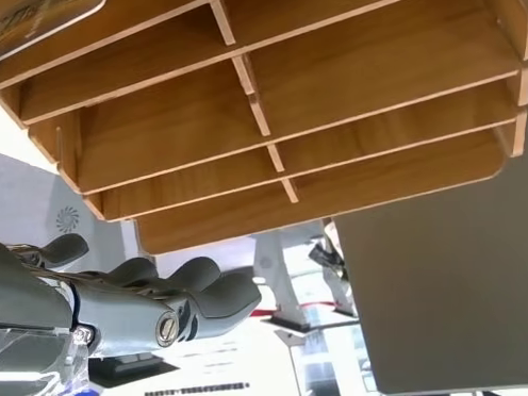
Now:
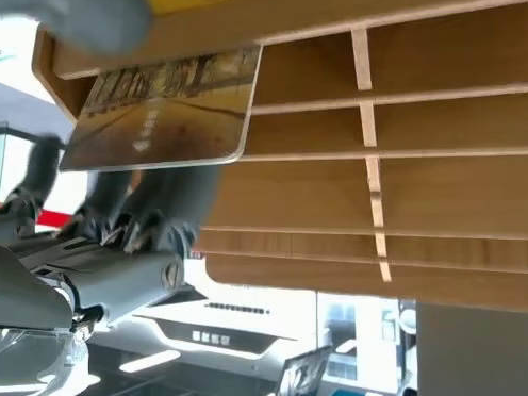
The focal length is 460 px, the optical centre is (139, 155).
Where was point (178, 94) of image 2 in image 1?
[59, 3]
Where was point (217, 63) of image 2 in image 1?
out of view
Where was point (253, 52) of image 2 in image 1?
out of view
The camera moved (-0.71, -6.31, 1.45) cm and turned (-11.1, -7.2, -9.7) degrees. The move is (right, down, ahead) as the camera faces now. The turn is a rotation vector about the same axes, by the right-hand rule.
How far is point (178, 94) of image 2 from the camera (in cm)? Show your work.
Match in image 1: (59, 3)
Lens distortion: small
Without the rotation = (59, 3) rotated by (11.1, 7.2, 9.7) degrees = (150, -109)
Shift in y = -109 - 94 = -203 px
Pixels from centre = -109 - 155 = -264 px
Depth = (focal length * move down - pixels from centre * move ahead) / shift = (460 * (-6.31) - (-264) * 1.45) / (-203) = (-2902.6 - (-382.8)) / (-203) = -2519.8 / (-203) = 12.4 cm
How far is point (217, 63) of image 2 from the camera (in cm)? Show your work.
Match in image 1: out of view, so can't triangulate
Depth by eye ~ 12.4 cm
